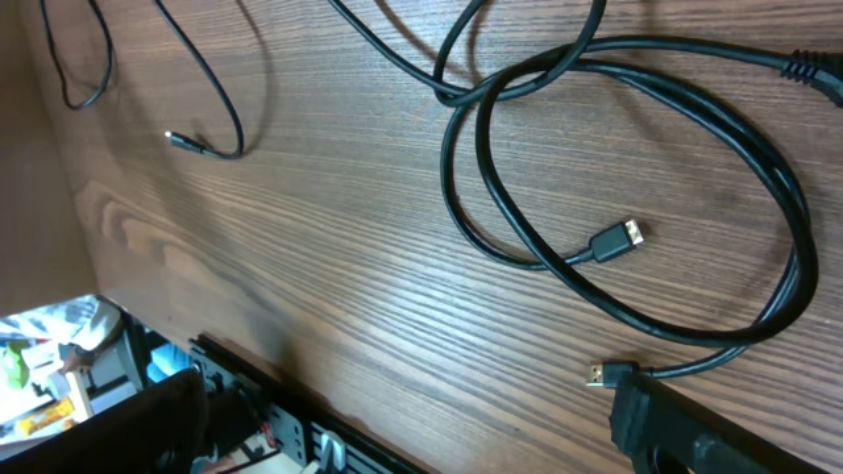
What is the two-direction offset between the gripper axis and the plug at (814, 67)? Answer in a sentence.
It's 14.7 cm to the right and 6.3 cm up in the gripper's frame.
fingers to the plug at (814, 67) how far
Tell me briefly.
About 18.8 cm from the plug at (814, 67).
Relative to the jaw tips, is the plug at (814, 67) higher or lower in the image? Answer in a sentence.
In the image, the plug at (814, 67) appears higher than the jaw tips.
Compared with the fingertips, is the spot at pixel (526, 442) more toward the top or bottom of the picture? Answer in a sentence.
The spot at pixel (526, 442) is closer to the bottom edge than the fingertips.
